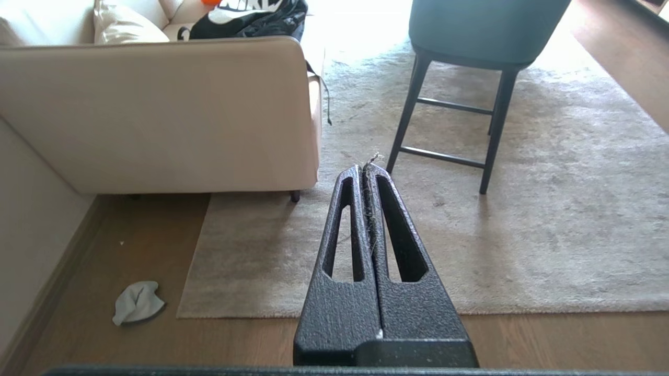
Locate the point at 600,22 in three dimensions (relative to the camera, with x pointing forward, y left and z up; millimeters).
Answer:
(2180, -1738, 1106)

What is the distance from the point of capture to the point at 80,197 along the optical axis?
3.912 feet

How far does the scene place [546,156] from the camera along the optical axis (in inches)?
55.57

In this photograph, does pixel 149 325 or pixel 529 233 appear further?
pixel 529 233

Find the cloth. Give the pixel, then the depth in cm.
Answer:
(137,301), 103.1 cm

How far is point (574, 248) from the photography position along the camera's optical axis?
114.2cm

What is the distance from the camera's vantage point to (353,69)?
1880mm

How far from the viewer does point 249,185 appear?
114.1 cm

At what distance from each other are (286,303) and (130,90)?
29.02 inches

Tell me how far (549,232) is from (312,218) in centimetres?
84.5

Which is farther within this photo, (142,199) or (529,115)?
(529,115)

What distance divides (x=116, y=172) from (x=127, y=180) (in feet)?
0.144

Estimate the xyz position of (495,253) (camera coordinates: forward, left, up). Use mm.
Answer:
(1135, -543, -211)

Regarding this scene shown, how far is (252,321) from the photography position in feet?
3.363

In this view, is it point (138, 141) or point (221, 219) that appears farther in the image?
point (221, 219)

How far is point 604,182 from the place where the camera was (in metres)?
1.320

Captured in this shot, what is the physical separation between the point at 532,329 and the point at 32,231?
4.990 feet

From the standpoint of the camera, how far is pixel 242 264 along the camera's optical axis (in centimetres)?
113.8
